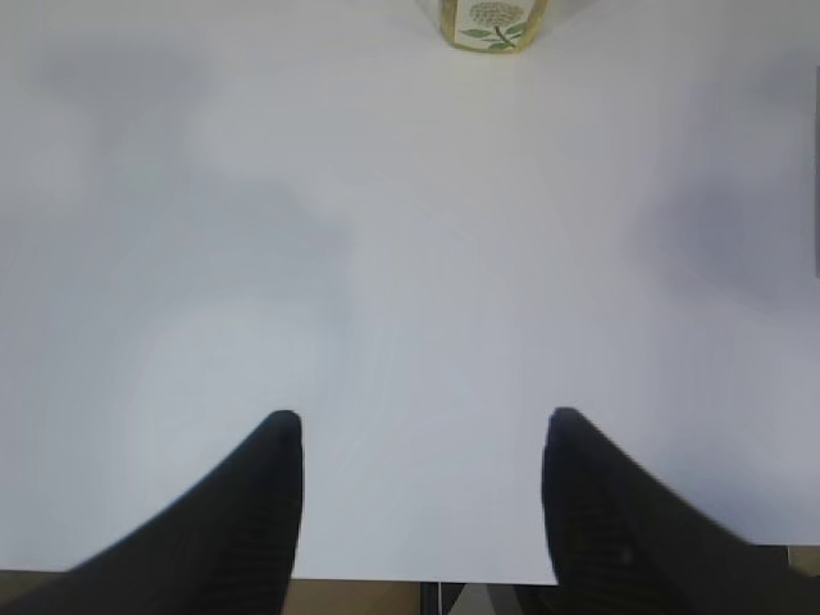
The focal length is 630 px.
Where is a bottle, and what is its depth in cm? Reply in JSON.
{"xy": [491, 26], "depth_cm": 35.5}
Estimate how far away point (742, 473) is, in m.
0.36
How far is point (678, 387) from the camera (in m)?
0.37
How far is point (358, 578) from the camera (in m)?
0.36
